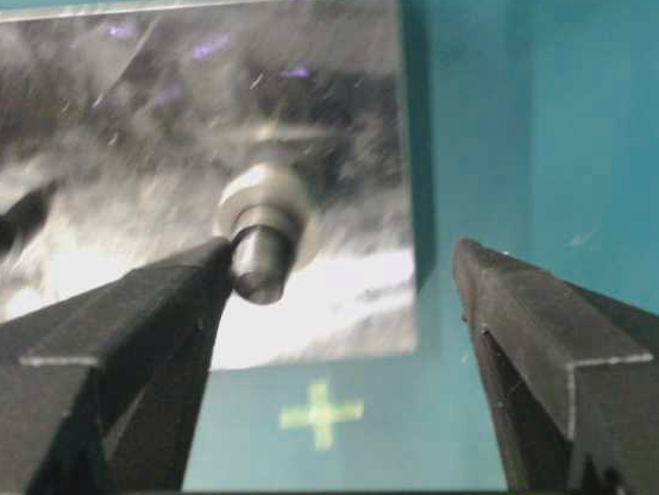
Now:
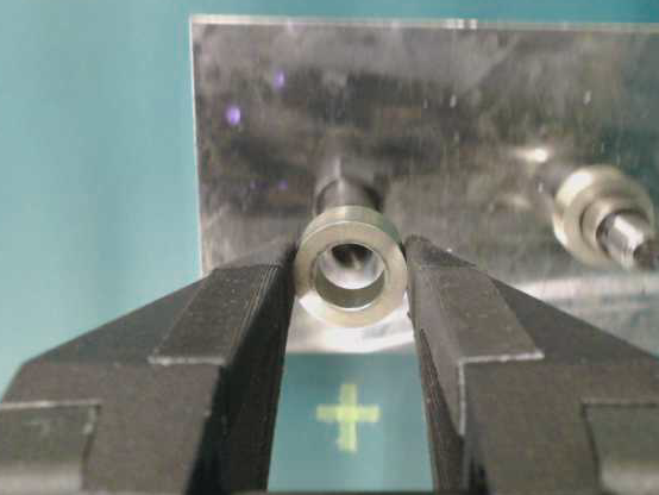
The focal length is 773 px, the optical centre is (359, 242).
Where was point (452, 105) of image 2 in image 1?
[96, 105]
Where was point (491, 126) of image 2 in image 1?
[150, 124]
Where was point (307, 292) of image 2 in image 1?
moved
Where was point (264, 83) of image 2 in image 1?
out of view
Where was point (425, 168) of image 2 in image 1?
[85, 178]
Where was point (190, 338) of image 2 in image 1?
on the gripper
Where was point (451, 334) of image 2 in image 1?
on the gripper
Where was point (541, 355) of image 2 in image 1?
on the gripper
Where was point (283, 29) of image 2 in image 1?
out of view
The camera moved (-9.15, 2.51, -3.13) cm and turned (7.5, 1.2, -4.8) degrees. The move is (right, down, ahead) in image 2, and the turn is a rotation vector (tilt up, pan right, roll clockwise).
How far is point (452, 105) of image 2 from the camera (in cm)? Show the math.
Same point in image 1: (96, 105)
Lens distortion: small
With the camera's turn undone = (96, 105) rotated by (-7.5, -1.2, 4.8) degrees = (90, 185)
Shift in x = 90 - 452 = -362 px
Pixels from centre = 90 - 359 = -269 px
Depth = (focal length · move right - pixels from centre · move ahead) / shift = (773 · (-9.15) - (-269) · (-3.13)) / (-362) = (-7072.95 - 841.97) / (-362) = -7914.92 / (-362) = 21.9 cm
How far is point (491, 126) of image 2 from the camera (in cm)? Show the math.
Same point in image 1: (150, 124)
Lens distortion: small
With the camera's turn undone = (150, 124) rotated by (-7.5, -1.2, 4.8) degrees = (142, 208)
Shift in x = 142 - 491 = -349 px
Pixels from centre = 142 - 359 = -217 px
Depth = (focal length · move right - pixels from centre · move ahead) / shift = (773 · (-9.15) - (-217) · (-3.13)) / (-349) = (-7072.95 - 679.21) / (-349) = -7752.16 / (-349) = 22.2 cm
